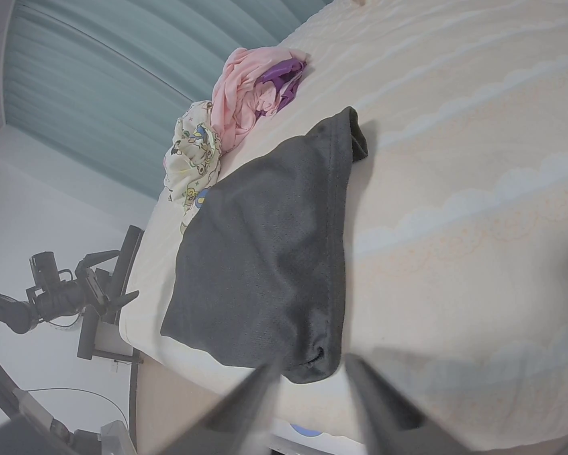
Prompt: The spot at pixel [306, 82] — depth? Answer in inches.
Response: 12.3 inches

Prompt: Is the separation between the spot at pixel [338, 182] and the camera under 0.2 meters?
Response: yes

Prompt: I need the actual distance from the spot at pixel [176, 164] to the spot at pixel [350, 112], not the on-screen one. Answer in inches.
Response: 12.6 inches

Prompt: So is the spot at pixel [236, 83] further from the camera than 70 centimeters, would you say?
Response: no

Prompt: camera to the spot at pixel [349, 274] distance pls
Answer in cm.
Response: 11.8 centimeters

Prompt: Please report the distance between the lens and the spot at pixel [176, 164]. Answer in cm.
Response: 35.4 centimeters

